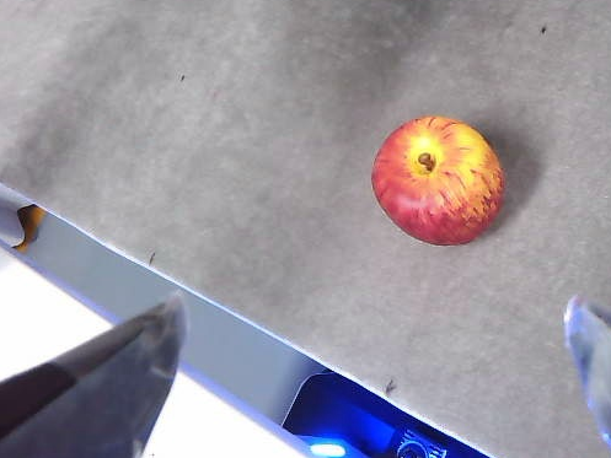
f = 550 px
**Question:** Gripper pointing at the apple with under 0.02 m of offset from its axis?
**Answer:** no

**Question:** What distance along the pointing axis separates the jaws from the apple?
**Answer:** 0.164 m

